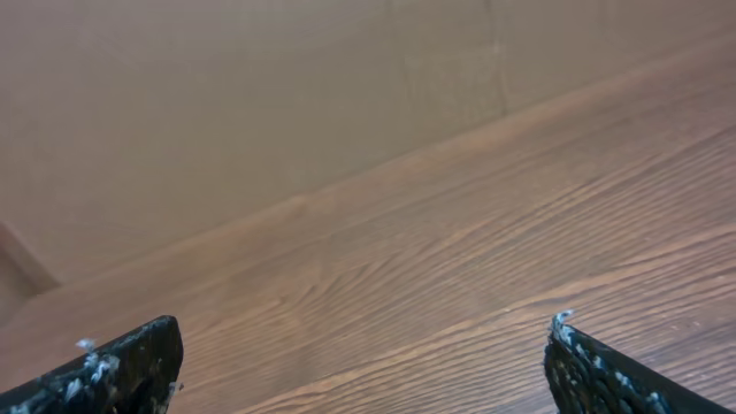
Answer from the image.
estimated depth of the point at (x=512, y=269):
33.3cm.
farther item, the point at (x=83, y=209) vs the point at (x=122, y=368):
The point at (x=83, y=209).
depth to the point at (x=87, y=213):
59.4cm.
the point at (x=212, y=122) vs the point at (x=444, y=250) closest:
The point at (x=444, y=250).
